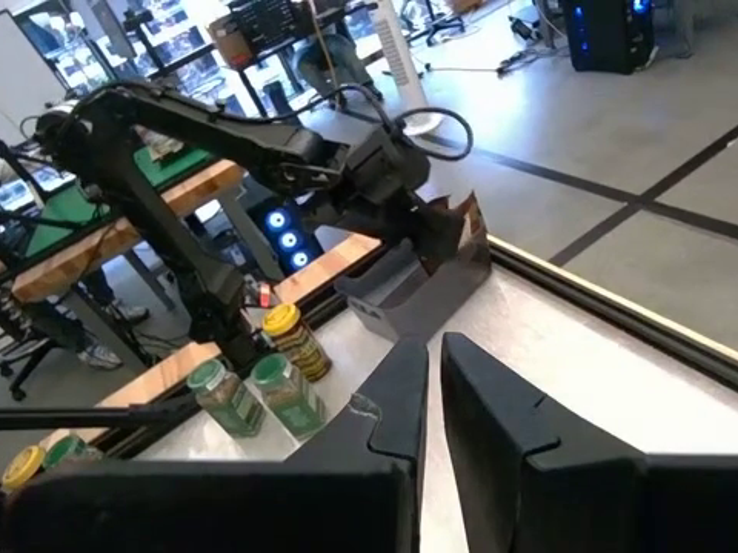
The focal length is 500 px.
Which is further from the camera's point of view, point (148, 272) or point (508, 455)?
point (148, 272)

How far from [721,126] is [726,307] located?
1.233m

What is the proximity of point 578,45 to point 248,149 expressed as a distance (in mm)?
3505

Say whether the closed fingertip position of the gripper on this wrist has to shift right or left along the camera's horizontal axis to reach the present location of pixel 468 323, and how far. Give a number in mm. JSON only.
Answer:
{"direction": "right", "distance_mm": 114}

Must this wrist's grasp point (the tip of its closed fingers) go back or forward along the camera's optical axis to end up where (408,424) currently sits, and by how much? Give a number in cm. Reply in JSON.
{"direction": "back", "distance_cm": 4.3}

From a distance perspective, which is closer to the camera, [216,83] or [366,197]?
[366,197]

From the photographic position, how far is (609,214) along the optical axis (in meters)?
2.065

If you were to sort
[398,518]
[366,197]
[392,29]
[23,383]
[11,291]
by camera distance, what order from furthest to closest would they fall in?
[392,29], [23,383], [11,291], [366,197], [398,518]

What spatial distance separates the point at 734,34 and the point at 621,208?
184.4cm

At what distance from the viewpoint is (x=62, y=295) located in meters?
1.650

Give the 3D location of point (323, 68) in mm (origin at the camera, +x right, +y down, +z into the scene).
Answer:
(-417, -1930, 4647)

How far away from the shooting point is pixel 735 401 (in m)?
0.431

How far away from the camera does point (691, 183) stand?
1.999 metres

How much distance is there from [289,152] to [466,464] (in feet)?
1.517

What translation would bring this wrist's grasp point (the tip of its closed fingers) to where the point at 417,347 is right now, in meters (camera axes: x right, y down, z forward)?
(-0.007, -0.004, -0.013)

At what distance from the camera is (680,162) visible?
215.3cm

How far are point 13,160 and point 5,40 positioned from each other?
87.25 inches

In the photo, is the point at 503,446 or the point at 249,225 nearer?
the point at 503,446

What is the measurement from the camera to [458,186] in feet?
9.187

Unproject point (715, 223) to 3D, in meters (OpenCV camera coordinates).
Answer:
(1.278, -0.195, 1.769)

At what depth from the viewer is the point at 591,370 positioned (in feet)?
1.703

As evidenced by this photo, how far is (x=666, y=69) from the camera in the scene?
2.909 metres

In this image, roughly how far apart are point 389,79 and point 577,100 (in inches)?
86.93

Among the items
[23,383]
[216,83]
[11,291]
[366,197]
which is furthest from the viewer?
[216,83]

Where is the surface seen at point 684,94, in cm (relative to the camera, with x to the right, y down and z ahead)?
(170.6, -98.4, 259.5)

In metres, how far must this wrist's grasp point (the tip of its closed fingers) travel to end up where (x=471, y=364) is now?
0.023

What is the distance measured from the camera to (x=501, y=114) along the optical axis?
3.366 m
